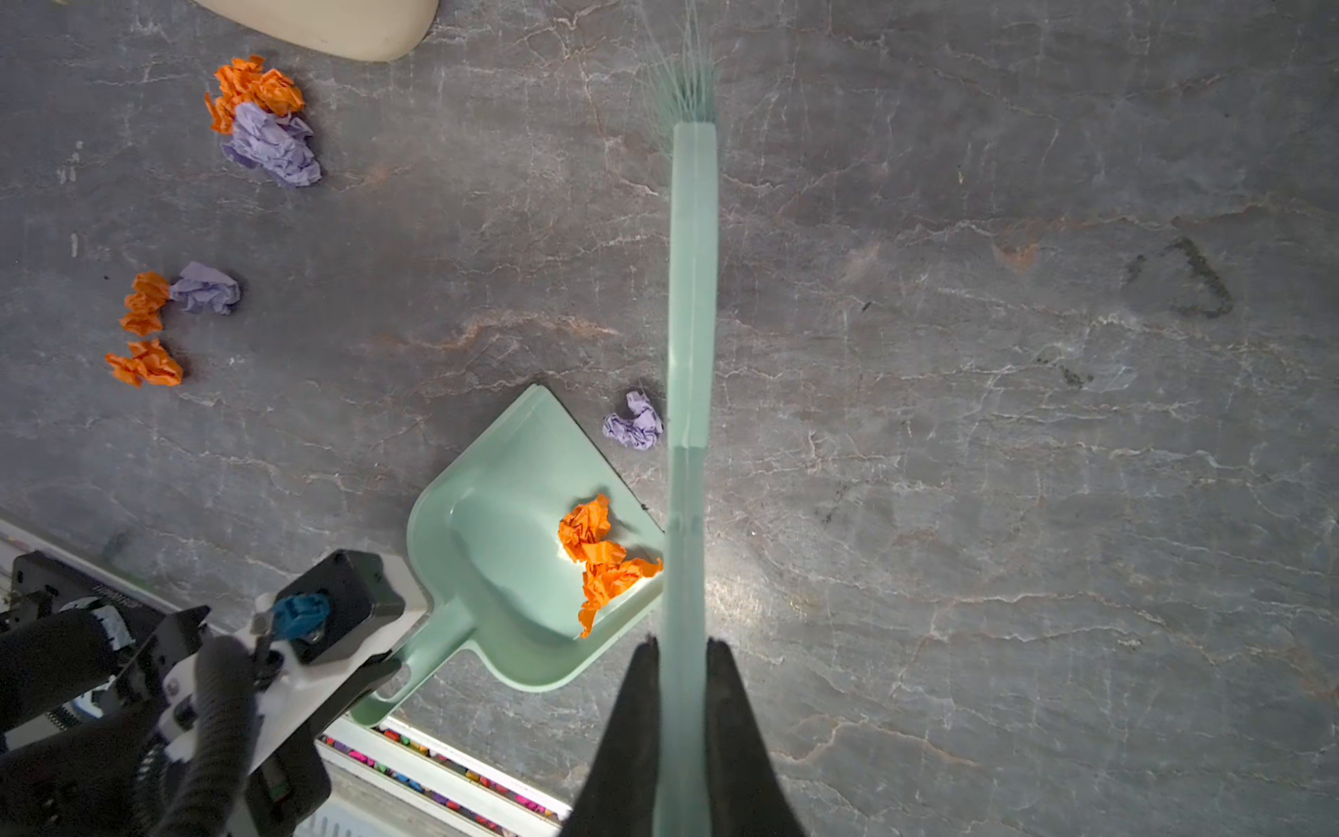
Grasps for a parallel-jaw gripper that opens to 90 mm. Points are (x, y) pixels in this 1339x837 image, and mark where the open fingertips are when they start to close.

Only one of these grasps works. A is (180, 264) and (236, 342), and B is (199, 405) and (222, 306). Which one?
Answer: A

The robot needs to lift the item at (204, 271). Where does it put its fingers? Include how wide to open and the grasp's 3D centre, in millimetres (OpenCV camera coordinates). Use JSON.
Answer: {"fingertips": [[203, 347], [223, 233]], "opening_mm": 79, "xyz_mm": [-329, -74, 331]}

